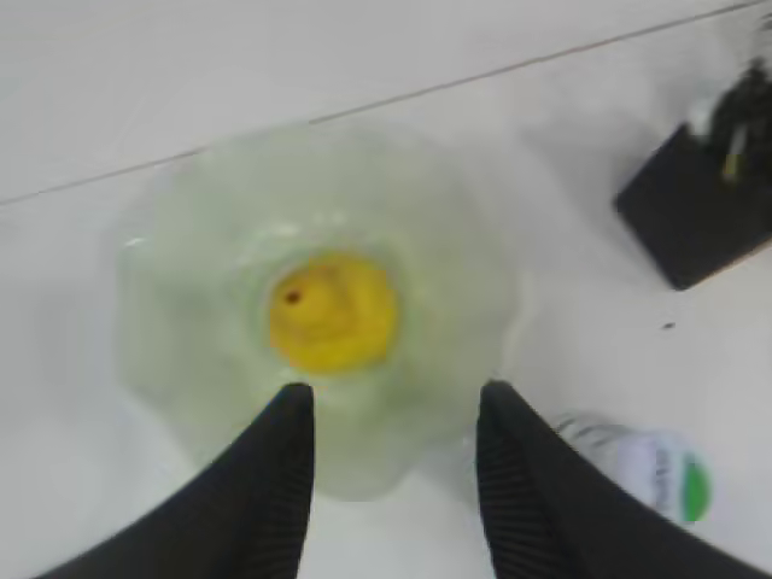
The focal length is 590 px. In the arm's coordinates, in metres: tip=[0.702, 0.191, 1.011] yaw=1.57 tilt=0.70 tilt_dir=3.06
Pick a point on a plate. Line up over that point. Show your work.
Plate: pixel (182, 241)
Where the gripper would land: (367, 456)
Error right in the image ≈ -0.107 m
Error up in the image ≈ 0.116 m
Image right, in the arm's axes = (cos(yaw), sin(yaw)) = (cos(1.57), sin(1.57)) = (0.001, 1.000)
Image up, in the arm's axes = (-sin(yaw), cos(yaw)) = (-1.000, 0.001)
Move = error right × image right + error up × image up = -0.107 × (0.001, 1.000) + 0.116 × (-1.000, 0.001) = (-0.116, -0.107) m
Target = tip + move = (0.702, 0.191) + (-0.116, -0.107) = (0.586, 0.084) m
Distance to move = √((-0.116)² + (-0.107)²) = 0.158 m
Lined up already (within 0.02 m)? 0.158 ≥ 0.02, so no
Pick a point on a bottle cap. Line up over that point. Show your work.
Bottle cap: pixel (658, 477)
Where the gripper would land: (367, 456)
Error right in the image ≈ 0.087 m
Error up in the image ≈ -0.009 m
Image right, in the arm's axes = (cos(yaw), sin(yaw)) = (cos(1.57), sin(1.57)) = (0.001, 1.000)
Image up, in the arm's axes = (-sin(yaw), cos(yaw)) = (-1.000, 0.001)
Move = error right × image right + error up × image up = 0.087 × (0.001, 1.000) + (-0.009) × (-1.000, 0.001) = (0.009, 0.087) m
Target = tip + move = (0.702, 0.191) + (0.009, 0.087) = (0.711, 0.278) m
Distance to move = √(0.009² + 0.087²) = 0.087 m
Lined up already (within 0.02 m)? 0.087 ≥ 0.02, so no
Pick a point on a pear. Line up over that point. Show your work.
Pear: pixel (332, 314)
Where the gripper would land: (367, 456)
Error right in the image ≈ -0.020 m
Error up in the image ≈ 0.065 m
Image right, in the arm's axes = (cos(yaw), sin(yaw)) = (cos(1.57), sin(1.57)) = (0.001, 1.000)
Image up, in the arm's axes = (-sin(yaw), cos(yaw)) = (-1.000, 0.001)
Move = error right × image right + error up × image up = -0.020 × (0.001, 1.000) + 0.065 × (-1.000, 0.001) = (-0.065, -0.020) m
Target = tip + move = (0.702, 0.191) + (-0.065, -0.020) = (0.637, 0.171) m
Distance to move = √((-0.065)² + (-0.020)²) = 0.068 m
Lined up already (within 0.02 m)? 0.068 ≥ 0.02, so no
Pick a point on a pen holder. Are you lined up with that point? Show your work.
Pen holder: pixel (700, 217)
Where the gripper would land: (367, 456)
Error right in the image ≈ 0.183 m
Error up in the image ≈ 0.129 m
Image right, in the arm's axes = (cos(yaw), sin(yaw)) = (cos(1.57), sin(1.57)) = (0.001, 1.000)
Image up, in the arm's axes = (-sin(yaw), cos(yaw)) = (-1.000, 0.001)
Move = error right × image right + error up × image up = 0.183 × (0.001, 1.000) + 0.129 × (-1.000, 0.001) = (-0.129, 0.183) m
Target = tip + move = (0.702, 0.191) + (-0.129, 0.183) = (0.573, 0.374) m
Distance to move = √((-0.129)² + 0.183²) = 0.224 m
Lined up (within 0.02 m)? 0.224 ≥ 0.02, so no
